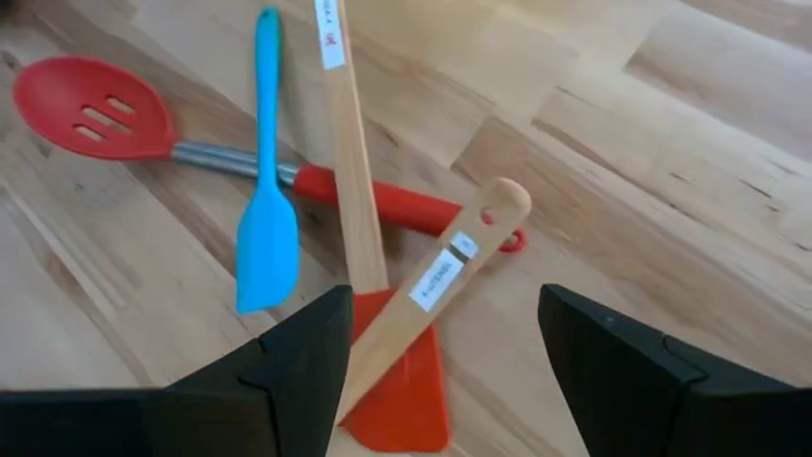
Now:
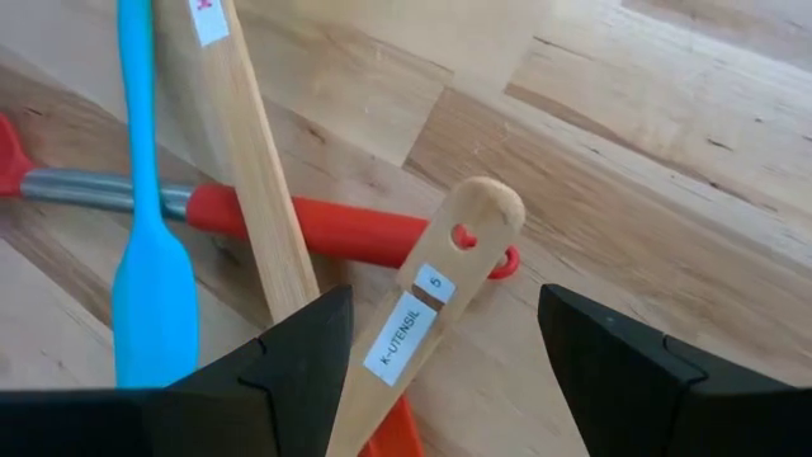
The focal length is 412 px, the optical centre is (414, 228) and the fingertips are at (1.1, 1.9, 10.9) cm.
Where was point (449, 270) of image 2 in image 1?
[476, 237]
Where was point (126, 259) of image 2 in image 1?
[249, 211]
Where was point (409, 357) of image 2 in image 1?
[441, 293]
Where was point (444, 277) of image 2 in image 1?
[472, 241]
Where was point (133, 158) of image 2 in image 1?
[260, 140]
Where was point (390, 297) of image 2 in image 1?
[433, 252]
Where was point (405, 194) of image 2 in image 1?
[449, 187]
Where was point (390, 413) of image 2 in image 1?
[422, 334]
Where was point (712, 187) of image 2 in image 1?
[671, 207]
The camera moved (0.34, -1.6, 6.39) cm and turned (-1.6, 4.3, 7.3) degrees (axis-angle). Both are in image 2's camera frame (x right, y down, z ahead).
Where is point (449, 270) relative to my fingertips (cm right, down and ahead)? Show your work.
In image 1: (476, 237)
Lens distortion: small
With the camera's turn undone = (476, 237) rotated by (1.6, -4.3, -7.3) degrees = (445, 220)
Parallax in y = 220 - 270 = -50 px
Pixels from centre = 220 - 228 = -8 px
Depth = (focal length * move down - pixels from centre * move ahead) / parallax = (412 * (-1.6) - (-8) * 6.39) / (-50) = (-659.2 - (-51.12)) / (-50) = -608.08 / (-50) = 12.2 cm
Right of the camera = (x - centre x) * depth / focal length = (449 - 414) * 12.2 / 412 = 1.0 cm
Down from the camera = (y - centre y) * depth / focal length = (270 - 228) * 12.2 / 412 = 1.2 cm
Offset = (right, down, depth) - fingertips = (1.0, 1.2, 12.2) - (1.1, 1.9, 10.9) = (-0.1, -0.7, 1.3) cm
Would the fingertips close on that exact spot? maybe
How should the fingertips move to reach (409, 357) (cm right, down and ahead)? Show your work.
In image 1: (441, 293)
Lens distortion: small
With the camera's turn undone = (441, 293) rotated by (1.6, -4.3, -7.3) degrees = (417, 279)
Parallax in y = 279 - 357 = -78 px
Pixels from centre = 279 - 228 = 51 px
Depth = (focal length * move down - pixels from centre * move ahead) / parallax = (412 * (-1.6) - 51 * 6.39) / (-78) = (-659.2 - 325.89) / (-78) = -985.09 / (-78) = 12.6 cm
Right of the camera = (x - centre x) * depth / focal length = (409 - 414) * 12.6 / 412 = -0.2 cm
Down from the camera = (y - centre y) * depth / focal length = (357 - 228) * 12.6 / 412 = 3.9 cm
Offset = (right, down, depth) - fingertips = (-0.2, 3.9, 12.6) - (1.1, 1.9, 10.9) = (-1.3, 2.0, 1.7) cm
Would the fingertips close on that exact spot? no
